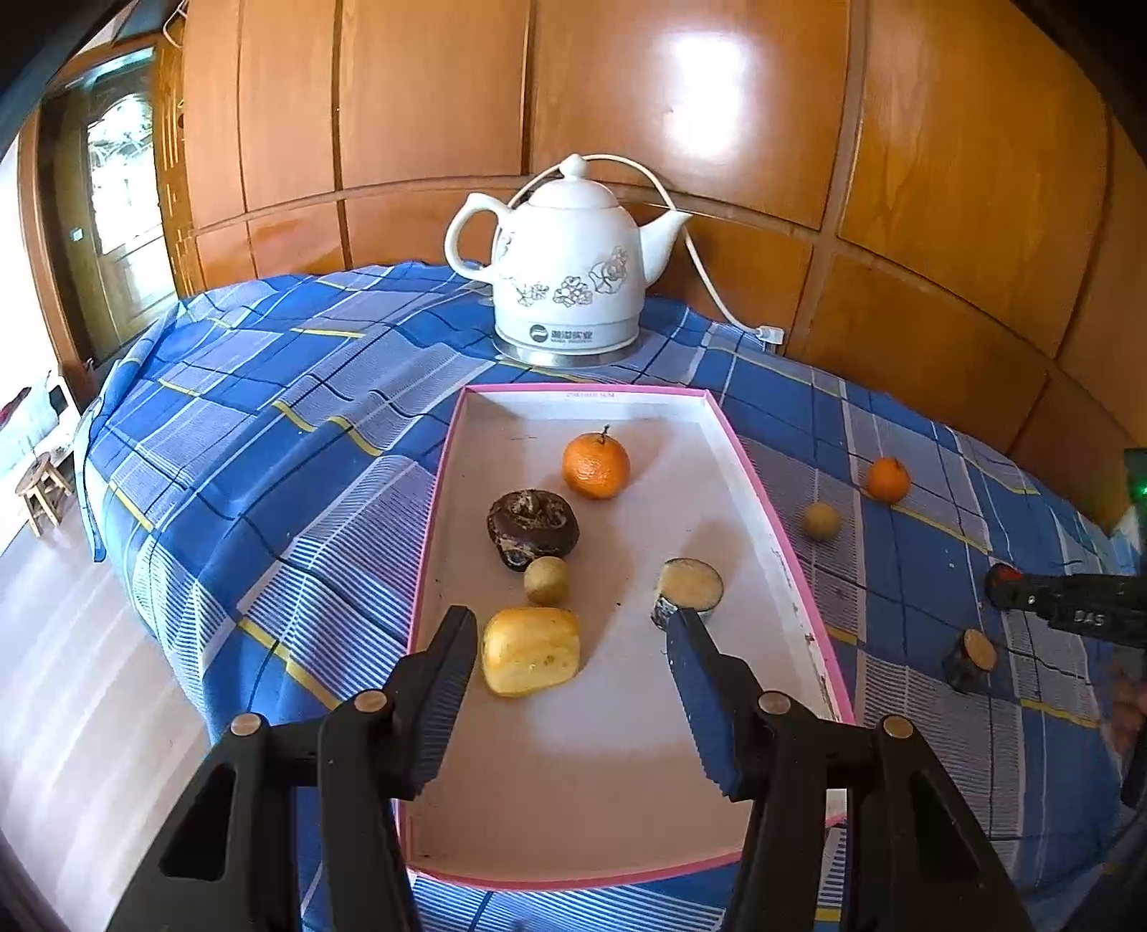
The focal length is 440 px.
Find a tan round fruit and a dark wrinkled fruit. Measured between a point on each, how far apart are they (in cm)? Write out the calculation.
Tan round fruit: pixel (547, 577), depth: about 20.8 cm
Dark wrinkled fruit: pixel (527, 522), depth: about 22.4 cm
Difference across the image: about 2.8 cm
Depth difference = 22.4 - 20.8 = 1.6 cm
Straight-line distance = sqrt(difference across the image^2 + depth difference^2) = sqrt(2.8^2 + 1.6^2) = 3.2 cm
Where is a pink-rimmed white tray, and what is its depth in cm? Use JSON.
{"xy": [579, 781], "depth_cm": 15.7}
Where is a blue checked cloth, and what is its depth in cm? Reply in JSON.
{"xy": [256, 464], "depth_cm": 28.1}
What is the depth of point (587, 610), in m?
0.22
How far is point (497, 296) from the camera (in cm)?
38.8
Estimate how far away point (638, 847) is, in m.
0.14
